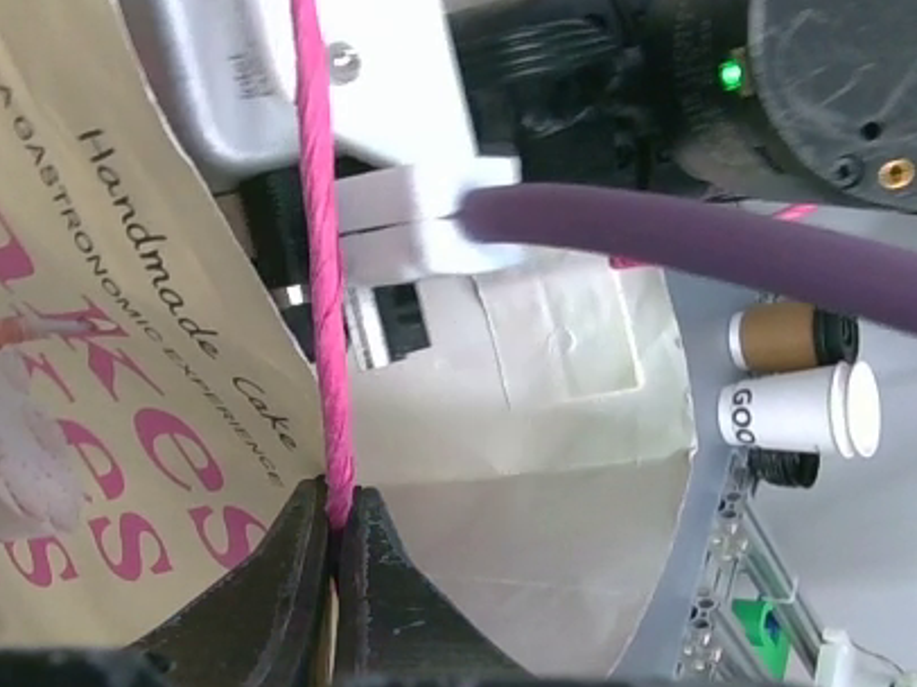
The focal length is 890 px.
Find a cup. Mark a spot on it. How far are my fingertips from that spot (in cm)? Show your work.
Where the fingertips would meet: at (345, 504), depth ≈ 14.9 cm
Cup: at (823, 410), depth ≈ 79.8 cm
Ahead = object depth - fingertip depth = 79.8 - 14.9 = 64.9 cm
Right of the fingertips ≈ 40.7 cm
Down from the fingertips ≈ -0.7 cm
Straight-line distance = sqrt(ahead^2 + right^2 + down^2) = sqrt(64.9^2 + 40.7^2 + (-0.7)^2) = 76.6 cm
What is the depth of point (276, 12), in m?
0.108
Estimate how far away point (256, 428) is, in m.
0.161
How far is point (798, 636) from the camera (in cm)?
95.1
